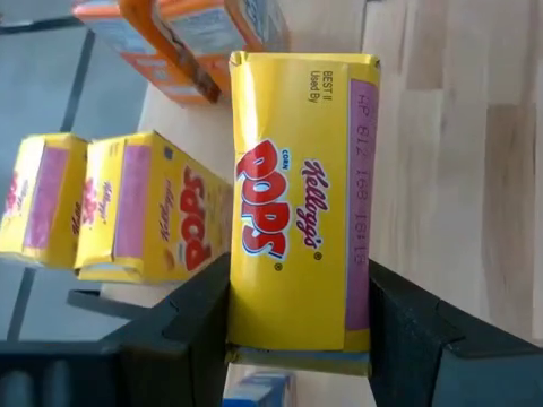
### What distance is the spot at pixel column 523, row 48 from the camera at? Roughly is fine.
39 cm.

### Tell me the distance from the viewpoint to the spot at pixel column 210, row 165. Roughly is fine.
31 cm.

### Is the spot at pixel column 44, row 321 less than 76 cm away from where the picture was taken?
No.

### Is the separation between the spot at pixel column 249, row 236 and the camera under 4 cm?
No.

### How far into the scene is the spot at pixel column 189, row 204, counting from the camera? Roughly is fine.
21 cm.

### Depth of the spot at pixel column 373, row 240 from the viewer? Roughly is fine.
40 cm.

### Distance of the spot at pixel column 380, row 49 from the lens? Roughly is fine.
44 cm.

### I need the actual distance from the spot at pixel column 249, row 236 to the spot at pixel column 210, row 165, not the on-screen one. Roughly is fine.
23 cm.

